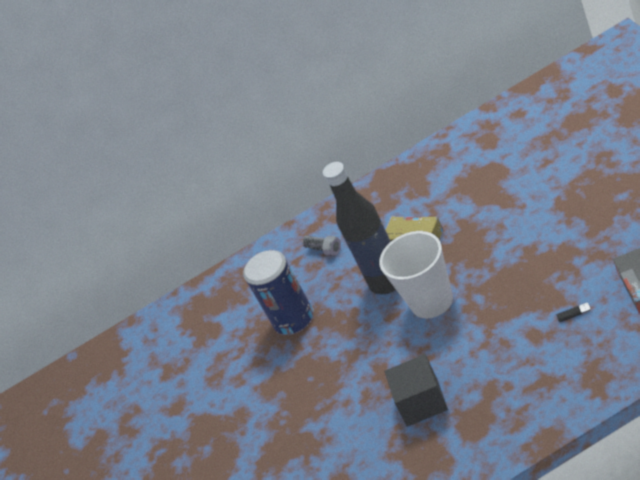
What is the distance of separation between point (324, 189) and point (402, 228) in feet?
1.42

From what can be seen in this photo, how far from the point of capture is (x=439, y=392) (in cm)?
191.3

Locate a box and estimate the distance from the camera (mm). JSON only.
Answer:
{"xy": [416, 390], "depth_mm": 1911}

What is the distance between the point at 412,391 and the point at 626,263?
344mm

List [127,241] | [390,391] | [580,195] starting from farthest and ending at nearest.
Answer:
[127,241]
[580,195]
[390,391]

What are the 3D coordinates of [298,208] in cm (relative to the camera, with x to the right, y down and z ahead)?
(-3.9, -5.6, 258.9)

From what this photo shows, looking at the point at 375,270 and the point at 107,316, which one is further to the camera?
the point at 107,316

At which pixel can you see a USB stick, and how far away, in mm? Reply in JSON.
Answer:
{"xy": [572, 312], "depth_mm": 1969}

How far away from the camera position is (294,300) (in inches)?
83.09

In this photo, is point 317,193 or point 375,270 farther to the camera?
point 317,193

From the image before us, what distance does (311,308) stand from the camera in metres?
2.15

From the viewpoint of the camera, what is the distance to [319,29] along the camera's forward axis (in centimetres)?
240.7

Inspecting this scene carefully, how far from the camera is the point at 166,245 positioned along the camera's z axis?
2.52m

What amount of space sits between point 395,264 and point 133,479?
484 millimetres

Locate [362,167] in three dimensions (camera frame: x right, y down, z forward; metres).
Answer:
(0.076, -0.130, 2.596)

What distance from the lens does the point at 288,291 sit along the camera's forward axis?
82.53 inches

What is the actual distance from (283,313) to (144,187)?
451 millimetres

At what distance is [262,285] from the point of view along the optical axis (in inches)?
81.66

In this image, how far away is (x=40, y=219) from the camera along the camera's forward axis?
2393 millimetres
